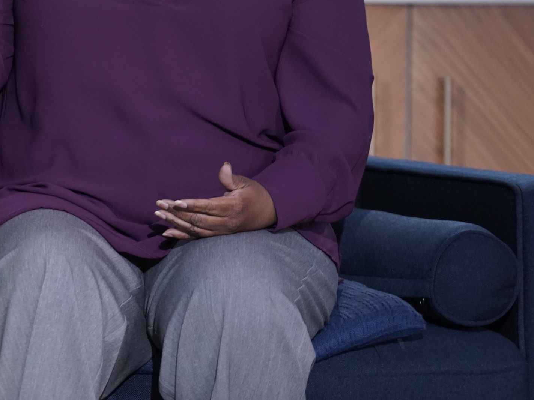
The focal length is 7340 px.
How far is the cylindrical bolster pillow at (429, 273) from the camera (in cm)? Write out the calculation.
Edges: (341, 257), (519, 281)
Real size ≈ 22.8 cm
Apparent size = √((519 - 341)² + (281 - 257)²) = 180 px
Distance from the camera = focal length × real size / apparent size = 7340 × 22.8 / 180 = 929.7 cm
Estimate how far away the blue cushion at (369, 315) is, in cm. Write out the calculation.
Edges: (313, 345), (423, 318)
Real size ≈ 14.3 cm
Apparent size = √((423 - 313)² + (345 - 318)²) = 113 px
Distance from the camera = focal length × real size / apparent size = 7340 × 14.3 / 113 = 928.9 cm
